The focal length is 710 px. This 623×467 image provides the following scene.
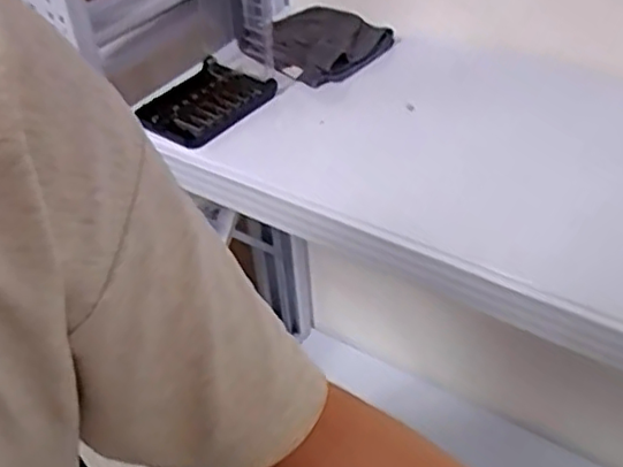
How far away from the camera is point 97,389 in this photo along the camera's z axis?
33.6 centimetres

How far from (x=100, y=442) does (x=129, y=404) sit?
0.155 feet

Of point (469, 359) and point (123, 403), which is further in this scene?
point (469, 359)

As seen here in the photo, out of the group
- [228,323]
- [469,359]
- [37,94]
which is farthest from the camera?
[469,359]

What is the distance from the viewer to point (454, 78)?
1036mm

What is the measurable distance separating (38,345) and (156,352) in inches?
2.38

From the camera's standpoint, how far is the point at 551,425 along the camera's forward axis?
4.376 ft

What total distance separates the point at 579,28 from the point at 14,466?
0.73 m

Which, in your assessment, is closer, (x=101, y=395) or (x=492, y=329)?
(x=101, y=395)

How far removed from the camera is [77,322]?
30.2 cm

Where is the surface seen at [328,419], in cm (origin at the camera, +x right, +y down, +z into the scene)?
(1.1, 11.5, 43.6)

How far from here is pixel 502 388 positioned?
4.488ft

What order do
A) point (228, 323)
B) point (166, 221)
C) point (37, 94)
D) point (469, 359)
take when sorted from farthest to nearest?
point (469, 359) > point (228, 323) > point (166, 221) > point (37, 94)

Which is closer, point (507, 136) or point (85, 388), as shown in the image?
point (85, 388)

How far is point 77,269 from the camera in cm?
28.6

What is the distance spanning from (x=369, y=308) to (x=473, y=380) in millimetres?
251

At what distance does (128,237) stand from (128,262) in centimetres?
1.2

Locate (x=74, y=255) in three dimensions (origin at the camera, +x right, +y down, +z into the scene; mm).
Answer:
(-94, 9, 282)

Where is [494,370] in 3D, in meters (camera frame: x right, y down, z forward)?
(0.353, 0.265, 1.359)

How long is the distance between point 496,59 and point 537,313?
0.45m

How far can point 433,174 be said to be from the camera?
1.14 metres

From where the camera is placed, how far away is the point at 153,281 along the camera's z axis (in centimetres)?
32.2
